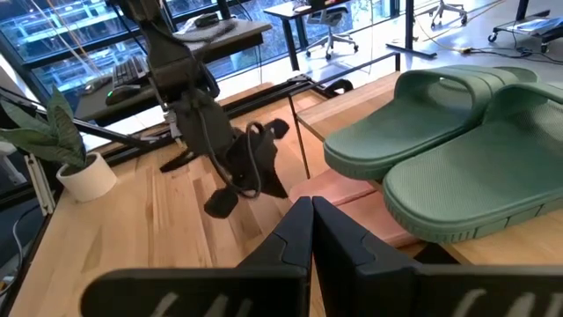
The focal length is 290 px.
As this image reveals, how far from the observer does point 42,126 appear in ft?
1.894

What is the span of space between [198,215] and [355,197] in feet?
0.933

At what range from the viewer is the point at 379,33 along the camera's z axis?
359.5 cm

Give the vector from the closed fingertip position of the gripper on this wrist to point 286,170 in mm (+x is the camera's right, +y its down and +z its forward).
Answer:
(-11, 6, 465)

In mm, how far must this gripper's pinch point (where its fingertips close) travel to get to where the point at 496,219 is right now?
161

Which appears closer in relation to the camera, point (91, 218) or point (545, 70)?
point (91, 218)

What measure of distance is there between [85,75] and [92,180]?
315.7 centimetres

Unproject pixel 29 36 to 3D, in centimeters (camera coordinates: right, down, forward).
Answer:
(-253.0, -119.4, 277.4)

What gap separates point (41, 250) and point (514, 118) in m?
0.758

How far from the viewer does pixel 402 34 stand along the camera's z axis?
3.384 m

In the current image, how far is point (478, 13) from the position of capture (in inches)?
135.41

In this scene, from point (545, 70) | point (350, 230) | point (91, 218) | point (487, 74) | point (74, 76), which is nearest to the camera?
point (350, 230)

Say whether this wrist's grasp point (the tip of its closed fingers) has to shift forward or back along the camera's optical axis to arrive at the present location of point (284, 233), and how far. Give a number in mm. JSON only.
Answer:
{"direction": "back", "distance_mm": 36}

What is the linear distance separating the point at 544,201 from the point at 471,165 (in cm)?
5.1

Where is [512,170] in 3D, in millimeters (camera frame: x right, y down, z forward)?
(174, 9, 217)

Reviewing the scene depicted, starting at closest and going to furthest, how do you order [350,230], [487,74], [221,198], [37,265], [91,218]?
1. [350,230]
2. [487,74]
3. [221,198]
4. [37,265]
5. [91,218]

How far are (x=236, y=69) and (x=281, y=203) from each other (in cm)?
309.6

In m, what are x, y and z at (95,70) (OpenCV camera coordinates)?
(-2.085, -0.961, 3.072)

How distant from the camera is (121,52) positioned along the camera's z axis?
3100mm

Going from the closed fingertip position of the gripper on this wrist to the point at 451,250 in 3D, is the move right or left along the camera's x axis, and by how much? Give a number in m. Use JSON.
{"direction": "right", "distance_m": 0.112}

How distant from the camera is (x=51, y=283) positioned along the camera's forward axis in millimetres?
464

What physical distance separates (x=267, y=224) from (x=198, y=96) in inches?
9.12

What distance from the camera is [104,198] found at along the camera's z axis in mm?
630

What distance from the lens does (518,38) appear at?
8.837 ft

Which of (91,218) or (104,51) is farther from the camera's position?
(104,51)

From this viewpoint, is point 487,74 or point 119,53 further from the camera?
point 119,53

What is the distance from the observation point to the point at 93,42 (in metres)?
2.972
